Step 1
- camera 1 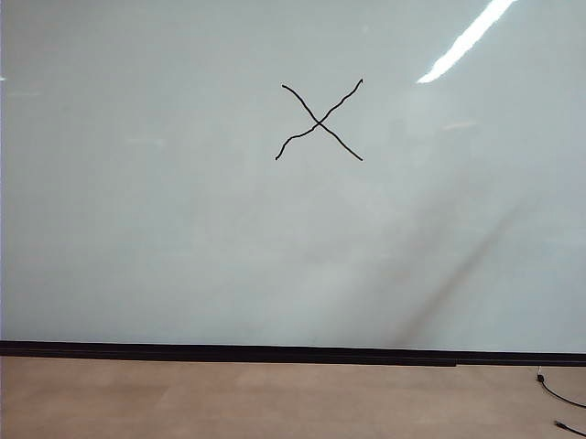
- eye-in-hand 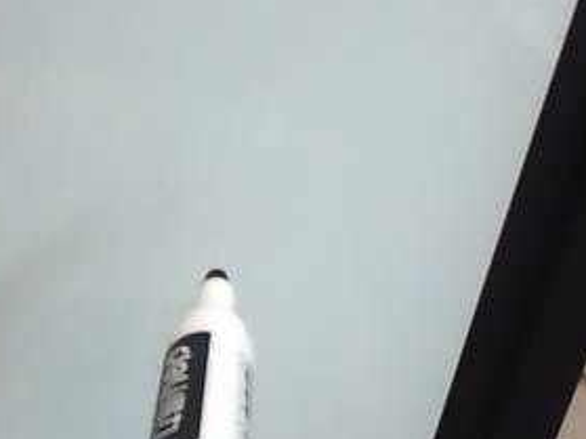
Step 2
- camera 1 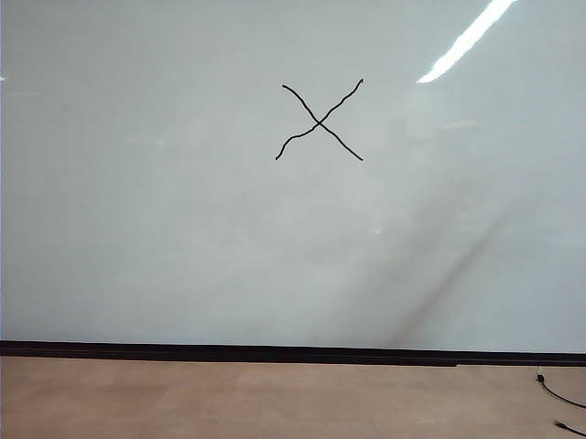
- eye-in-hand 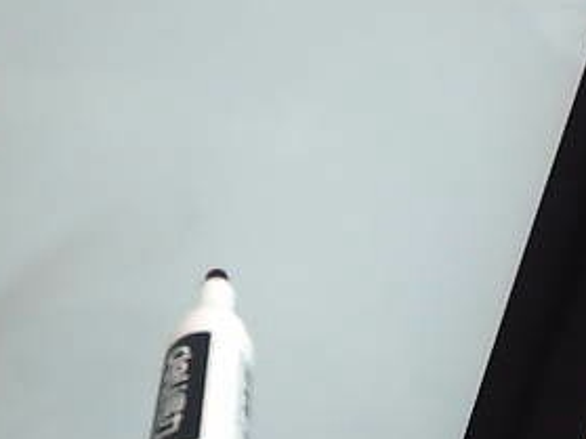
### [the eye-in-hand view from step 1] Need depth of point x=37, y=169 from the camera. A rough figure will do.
Approximately 29 cm

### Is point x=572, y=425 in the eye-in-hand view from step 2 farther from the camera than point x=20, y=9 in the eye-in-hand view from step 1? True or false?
True

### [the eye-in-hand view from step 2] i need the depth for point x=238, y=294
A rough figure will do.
Approximately 31 cm

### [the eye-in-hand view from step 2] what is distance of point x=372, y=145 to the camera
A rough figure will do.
Approximately 29 cm

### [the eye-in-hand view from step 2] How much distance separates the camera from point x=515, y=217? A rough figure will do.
Approximately 30 cm

